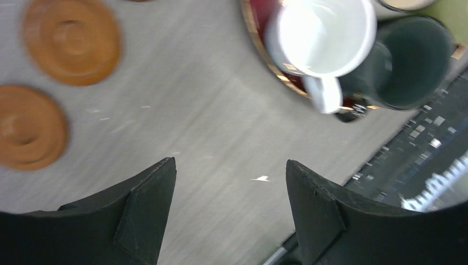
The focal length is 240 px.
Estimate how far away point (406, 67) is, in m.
0.284
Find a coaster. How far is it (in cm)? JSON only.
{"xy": [70, 27], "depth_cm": 27.6}
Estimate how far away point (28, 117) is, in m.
0.294
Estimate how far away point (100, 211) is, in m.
0.066
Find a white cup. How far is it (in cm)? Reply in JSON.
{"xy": [320, 30], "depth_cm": 25.5}
